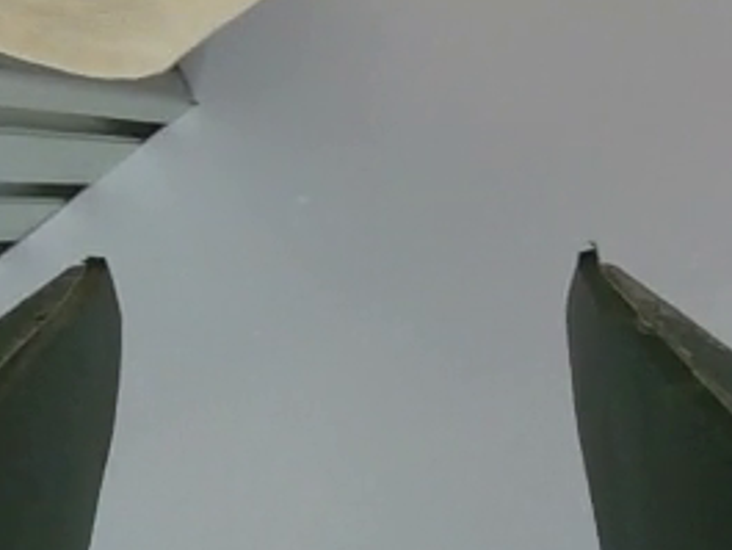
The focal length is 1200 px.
### Can you estimate how far the surface at (225, 142) is from the surface at (313, 299)?
(A) 1.3 inches
(B) 1.9 inches
B

### The surface at (545, 297) — depth?
(A) 5.0 inches
(B) 10.6 inches
(C) 2.4 inches
(D) 22.5 inches
B

### Tell me the distance from the viewpoint to the surface at (128, 410).
(A) 12.9 inches
(B) 44.3 inches
(C) 23.9 inches
A

### Please tell me the depth of the surface at (363, 363) as seen from the camera.
(A) 11.5 inches
(B) 6.7 inches
A

### Depth to the surface at (451, 333), please.
(A) 23.9 inches
(B) 11.1 inches
B

### Where along the depth axis is the surface at (225, 142), counting from the camera?
(A) 7.3 inches
(B) 12.1 inches
(C) 2.6 inches
(D) 4.4 inches
B

### Please report the distance between the lens and the surface at (247, 192).
(A) 21.0 inches
(B) 6.8 inches
(C) 12.0 inches
C

